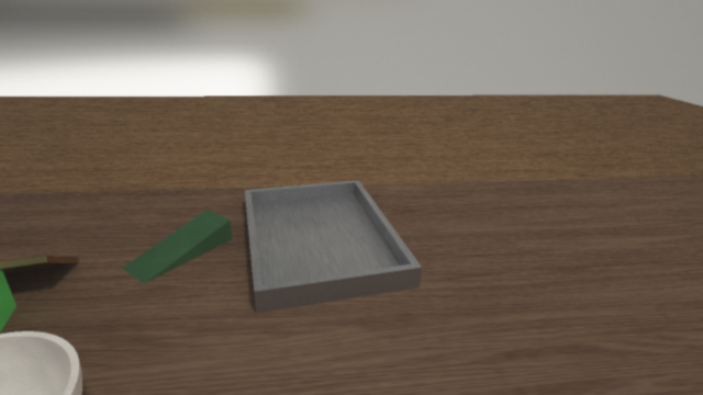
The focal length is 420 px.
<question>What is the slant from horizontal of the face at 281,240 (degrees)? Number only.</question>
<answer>0</answer>
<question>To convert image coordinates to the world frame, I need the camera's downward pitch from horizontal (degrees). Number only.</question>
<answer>25</answer>
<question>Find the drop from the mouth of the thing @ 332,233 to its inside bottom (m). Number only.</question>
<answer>0.017</answer>
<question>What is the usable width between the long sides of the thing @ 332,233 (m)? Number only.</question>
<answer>0.144</answer>
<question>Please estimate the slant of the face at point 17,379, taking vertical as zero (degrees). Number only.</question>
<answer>30</answer>
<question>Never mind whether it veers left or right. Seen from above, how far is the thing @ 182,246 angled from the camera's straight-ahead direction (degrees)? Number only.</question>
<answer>36</answer>
